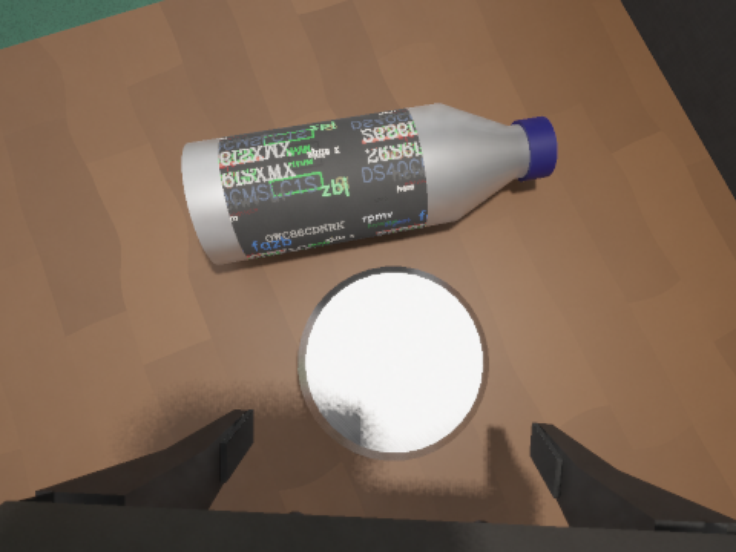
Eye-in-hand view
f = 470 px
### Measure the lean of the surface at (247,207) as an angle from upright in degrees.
roughly 59°

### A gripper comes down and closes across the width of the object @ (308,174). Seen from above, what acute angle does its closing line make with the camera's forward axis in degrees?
roughly 11°

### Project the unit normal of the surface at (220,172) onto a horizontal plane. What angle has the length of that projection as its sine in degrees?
roughly 3°

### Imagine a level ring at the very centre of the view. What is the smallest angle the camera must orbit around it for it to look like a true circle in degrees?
roughly 12°

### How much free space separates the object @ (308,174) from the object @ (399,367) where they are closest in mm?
roughly 17 mm

